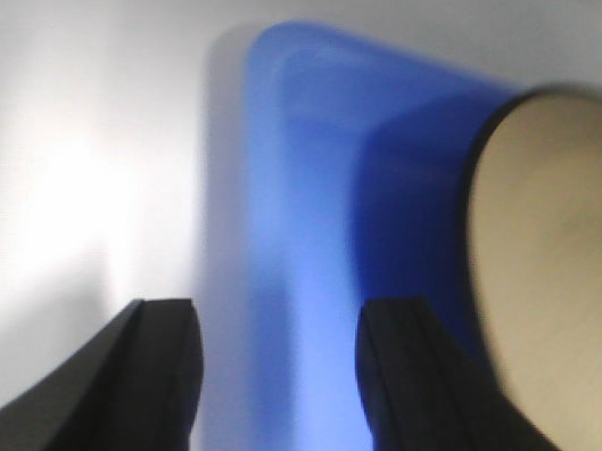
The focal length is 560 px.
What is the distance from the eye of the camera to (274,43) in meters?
0.22

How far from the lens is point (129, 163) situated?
22.1 cm

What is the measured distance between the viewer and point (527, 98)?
0.23 metres

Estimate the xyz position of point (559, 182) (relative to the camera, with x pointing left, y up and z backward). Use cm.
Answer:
(-11.1, 1.9, -24.8)

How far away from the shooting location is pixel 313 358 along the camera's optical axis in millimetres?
220

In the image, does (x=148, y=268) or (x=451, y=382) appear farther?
(x=148, y=268)

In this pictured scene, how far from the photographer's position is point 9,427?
0.229 feet

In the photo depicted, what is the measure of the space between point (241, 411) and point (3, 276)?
94 millimetres

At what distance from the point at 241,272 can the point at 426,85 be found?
119mm

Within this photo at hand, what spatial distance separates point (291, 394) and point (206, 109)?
0.414 ft

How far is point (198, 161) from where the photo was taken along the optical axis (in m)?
0.23

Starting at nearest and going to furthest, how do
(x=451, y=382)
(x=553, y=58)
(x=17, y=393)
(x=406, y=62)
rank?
1. (x=451, y=382)
2. (x=17, y=393)
3. (x=406, y=62)
4. (x=553, y=58)

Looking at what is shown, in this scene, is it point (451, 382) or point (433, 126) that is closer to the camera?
point (451, 382)

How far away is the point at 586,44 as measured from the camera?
41.4 centimetres

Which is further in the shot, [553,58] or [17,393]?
[553,58]

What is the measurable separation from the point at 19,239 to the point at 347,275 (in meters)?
0.13

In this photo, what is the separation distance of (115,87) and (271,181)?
8.4 cm

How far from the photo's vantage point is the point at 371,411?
0.313 feet

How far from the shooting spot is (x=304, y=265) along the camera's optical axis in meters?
0.23

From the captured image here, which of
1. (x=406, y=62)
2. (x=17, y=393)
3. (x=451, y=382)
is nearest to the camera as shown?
(x=451, y=382)

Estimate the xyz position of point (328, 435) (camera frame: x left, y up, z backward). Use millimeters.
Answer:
(-10, -77, -212)

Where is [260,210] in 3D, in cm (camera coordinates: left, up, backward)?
(1.5, 0.6, -20.2)

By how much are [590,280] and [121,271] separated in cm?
19.2
